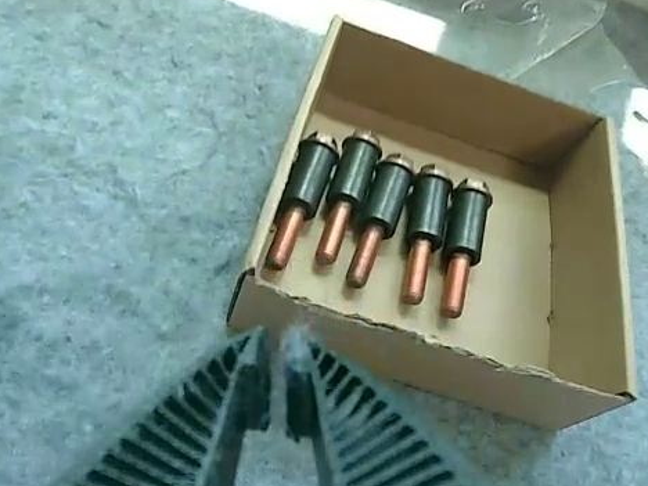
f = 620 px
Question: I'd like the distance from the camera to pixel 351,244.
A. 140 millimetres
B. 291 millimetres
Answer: B

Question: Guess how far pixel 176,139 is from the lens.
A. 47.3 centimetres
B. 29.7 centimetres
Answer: B

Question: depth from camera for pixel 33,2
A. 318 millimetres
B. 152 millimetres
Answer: A

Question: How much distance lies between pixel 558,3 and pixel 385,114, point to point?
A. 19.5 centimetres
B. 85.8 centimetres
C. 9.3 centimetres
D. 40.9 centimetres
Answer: A

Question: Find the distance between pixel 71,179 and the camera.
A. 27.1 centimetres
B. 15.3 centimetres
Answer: A

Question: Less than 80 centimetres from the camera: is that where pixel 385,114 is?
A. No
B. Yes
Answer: B

